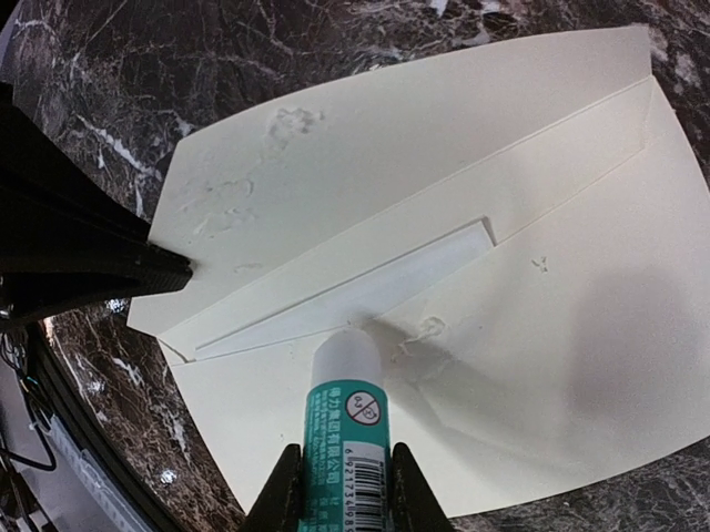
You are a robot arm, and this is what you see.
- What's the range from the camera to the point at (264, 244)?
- I'd say 11.5cm.
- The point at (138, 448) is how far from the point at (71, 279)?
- Just about 15.5cm.
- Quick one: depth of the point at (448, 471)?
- 11.5cm, roughly.
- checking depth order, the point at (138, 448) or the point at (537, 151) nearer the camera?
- I'd say the point at (537, 151).
